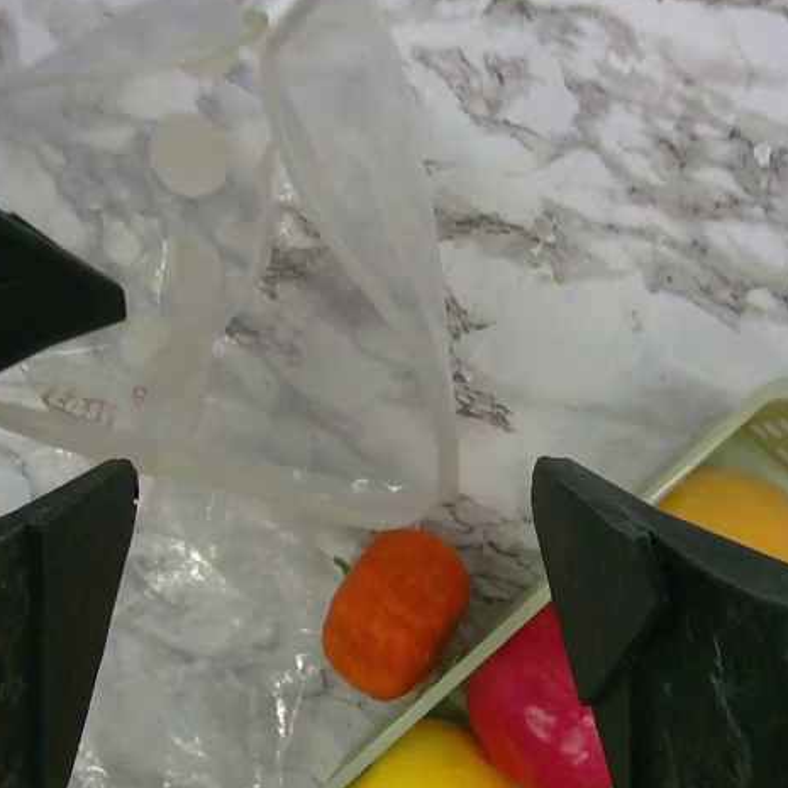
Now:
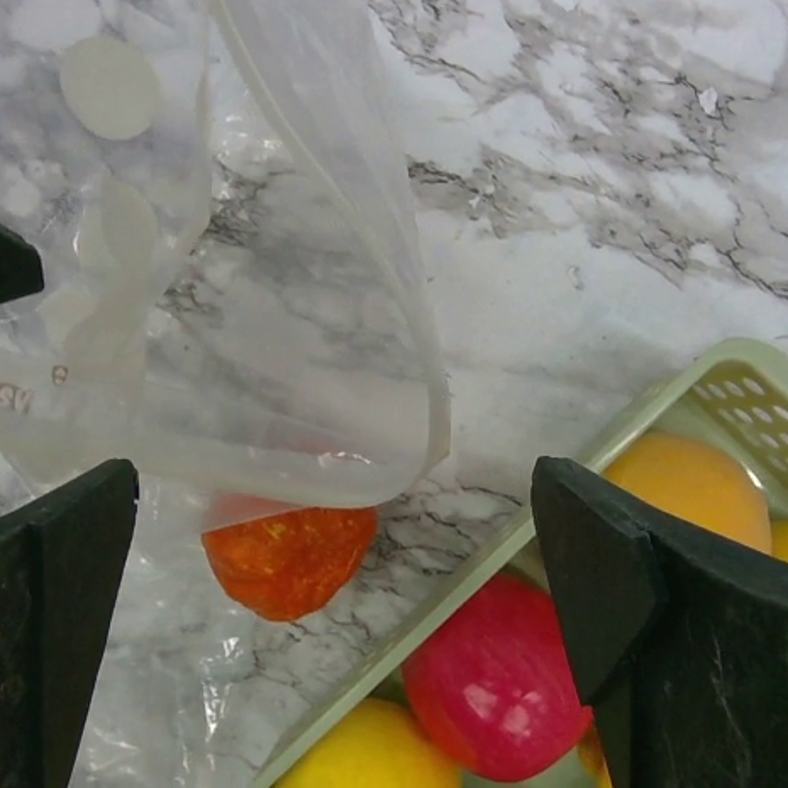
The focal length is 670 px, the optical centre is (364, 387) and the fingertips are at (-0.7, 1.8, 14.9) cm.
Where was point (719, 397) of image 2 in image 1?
[775, 436]
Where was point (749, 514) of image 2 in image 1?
out of view
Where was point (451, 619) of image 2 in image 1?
[510, 641]
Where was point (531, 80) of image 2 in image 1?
[589, 138]
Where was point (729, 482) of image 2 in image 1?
[784, 518]
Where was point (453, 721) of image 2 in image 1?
[513, 740]
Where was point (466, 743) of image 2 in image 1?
[526, 762]
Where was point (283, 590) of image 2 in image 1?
[351, 612]
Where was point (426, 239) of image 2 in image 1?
[486, 285]
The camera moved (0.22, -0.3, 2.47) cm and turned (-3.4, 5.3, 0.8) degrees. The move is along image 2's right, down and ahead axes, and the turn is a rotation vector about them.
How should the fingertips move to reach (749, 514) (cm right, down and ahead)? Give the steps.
Match in image 1: out of view, so can't triangulate
Depth ≈ 24.0 cm
Right of the camera ≈ 14.0 cm
Down from the camera ≈ 4.6 cm
From the fingertips = (right, down, depth) - fingertips = (14.0, 4.6, 24.0) - (-0.7, 1.8, 14.9) = (14.7, 2.8, 9.1) cm
Would closing now pinch that exact spot? no
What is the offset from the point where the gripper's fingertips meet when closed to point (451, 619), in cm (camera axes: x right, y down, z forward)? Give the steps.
Match in image 1: (510, 641)
Lens distortion: small
Without the rotation = (510, 641) rotated by (3.4, -5.3, -0.8) degrees = (447, 591)
Disparity in y = 591 - 619 = -28 px
Pixels from centre = 591 - 387 = 204 px
Depth = (focal length × move down - pixels from centre × move ahead) / disparity = (670 × (-0.3) - 204 × 2.47) / (-28) = (-201 - 503.88) / (-28) = -704.88 / (-28) = 25.2 cm
Right of the camera = (x - centre x) × depth / focal length = (451 - 364) × 25.2 / 670 = 3.3 cm
Down from the camera = (y - centre y) × depth / focal length = (619 - 387) × 25.2 / 670 = 8.7 cm
From the fingertips = (right, down, depth) - fingertips = (3.3, 8.7, 25.2) - (-0.7, 1.8, 14.9) = (4.0, 6.9, 10.3) cm
Would closing now pinch that exact spot? no
